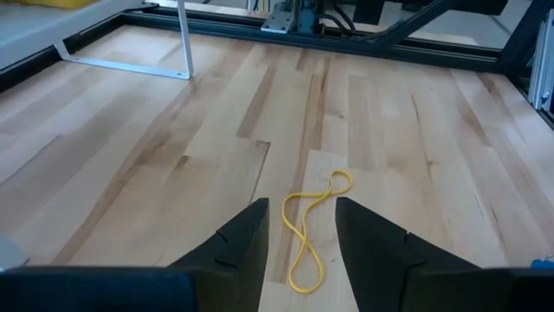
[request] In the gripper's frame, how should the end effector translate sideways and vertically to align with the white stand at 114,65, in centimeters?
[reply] left: 26.5 centimeters / up: 4.4 centimeters
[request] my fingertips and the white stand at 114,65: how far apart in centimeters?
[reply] 44.4 centimeters
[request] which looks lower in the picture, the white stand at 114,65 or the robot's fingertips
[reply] the robot's fingertips
